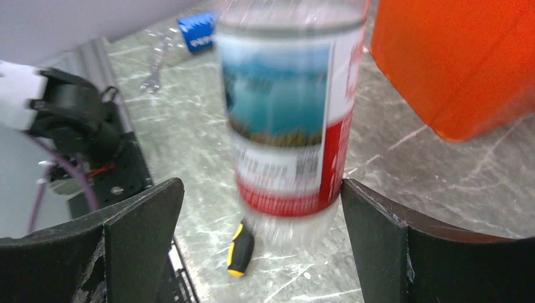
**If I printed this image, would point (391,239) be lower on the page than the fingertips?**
Yes.

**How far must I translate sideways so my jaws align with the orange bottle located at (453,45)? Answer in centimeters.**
21.2 cm to the right.

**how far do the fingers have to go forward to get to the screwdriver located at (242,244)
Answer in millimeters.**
48 mm.

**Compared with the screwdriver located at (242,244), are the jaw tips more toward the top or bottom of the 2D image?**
Top.

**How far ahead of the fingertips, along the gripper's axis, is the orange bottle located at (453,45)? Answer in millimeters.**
210 mm.

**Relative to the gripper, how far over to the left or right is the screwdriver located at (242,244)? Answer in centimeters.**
3.2 cm to the left.

